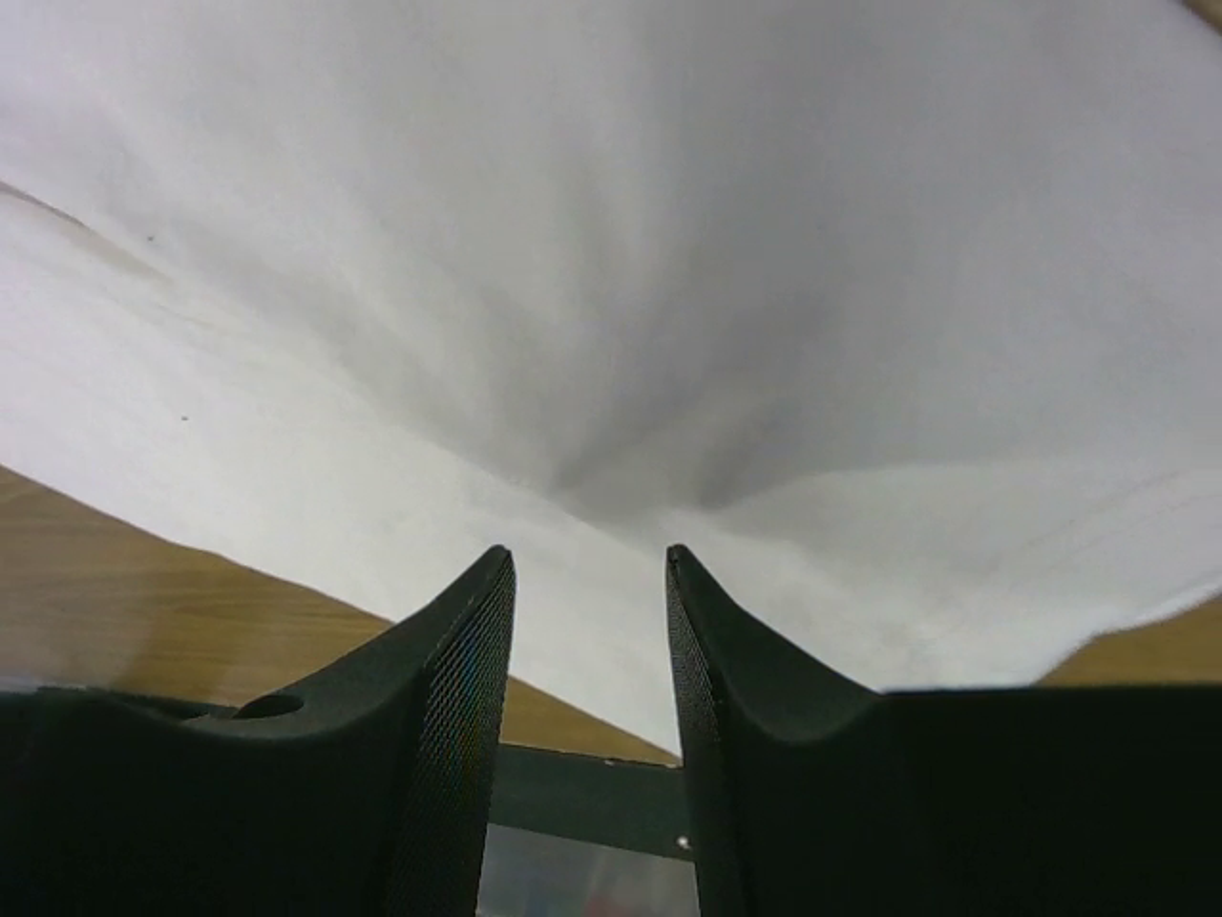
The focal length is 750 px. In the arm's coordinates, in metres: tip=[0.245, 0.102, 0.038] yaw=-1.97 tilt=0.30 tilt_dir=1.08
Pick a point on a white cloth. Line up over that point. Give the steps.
White cloth: at (829, 295)
Where the gripper would land: (624, 463)
Offset right in the image: about 0.035 m
Offset up in the image: about 0.052 m
Image right, in the arm's axes = (cos(yaw), sin(yaw)) = (cos(-1.97), sin(-1.97)) = (-0.389, -0.921)
Image up, in the arm's axes = (-sin(yaw), cos(yaw)) = (0.921, -0.389)
Move = offset right * image right + offset up * image up = 0.035 * (-0.389, -0.921) + 0.052 * (0.921, -0.389) = (0.034, -0.052) m
New position = tip + move = (0.245, 0.102) + (0.034, -0.052) = (0.279, 0.050) m
Length of the move = sqrt(0.034^2 + (-0.052)^2) = 0.062 m
Lined up before moving (within 0.02 m)? 0.062 >= 0.02, so no
